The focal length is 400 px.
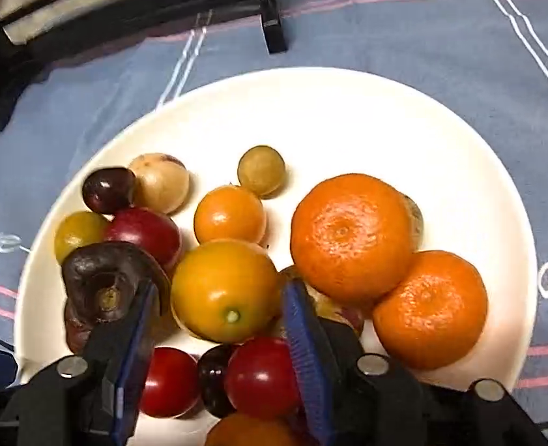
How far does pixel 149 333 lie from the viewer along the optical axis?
0.102 metres

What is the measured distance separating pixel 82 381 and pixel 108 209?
13.9cm

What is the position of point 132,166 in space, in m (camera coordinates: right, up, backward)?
(-0.081, 0.032, -0.218)

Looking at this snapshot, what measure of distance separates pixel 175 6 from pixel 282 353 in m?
0.367

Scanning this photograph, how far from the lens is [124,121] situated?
1.024 ft

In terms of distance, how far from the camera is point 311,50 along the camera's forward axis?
0.315m

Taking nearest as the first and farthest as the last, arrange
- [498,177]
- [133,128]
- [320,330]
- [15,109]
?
[320,330] < [498,177] < [133,128] < [15,109]

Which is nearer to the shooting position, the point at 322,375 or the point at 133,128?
the point at 322,375

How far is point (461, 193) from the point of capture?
0.590 ft

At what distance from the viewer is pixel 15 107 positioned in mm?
401

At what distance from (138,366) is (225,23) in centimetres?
38.8

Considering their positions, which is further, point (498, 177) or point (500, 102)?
point (500, 102)

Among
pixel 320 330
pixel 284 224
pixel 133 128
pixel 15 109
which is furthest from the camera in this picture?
pixel 15 109

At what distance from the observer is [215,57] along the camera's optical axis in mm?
351

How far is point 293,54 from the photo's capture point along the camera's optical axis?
321 mm

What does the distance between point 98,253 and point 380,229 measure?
0.369 feet

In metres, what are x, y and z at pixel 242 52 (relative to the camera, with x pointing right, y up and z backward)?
(-0.027, 0.157, -0.346)

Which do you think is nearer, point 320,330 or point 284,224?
point 320,330

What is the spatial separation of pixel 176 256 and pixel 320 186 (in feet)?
0.289

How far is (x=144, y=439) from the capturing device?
156mm

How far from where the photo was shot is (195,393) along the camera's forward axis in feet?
0.503

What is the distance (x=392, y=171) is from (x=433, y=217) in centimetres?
3.5

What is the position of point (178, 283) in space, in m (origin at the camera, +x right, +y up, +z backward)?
(-0.031, -0.020, -0.128)
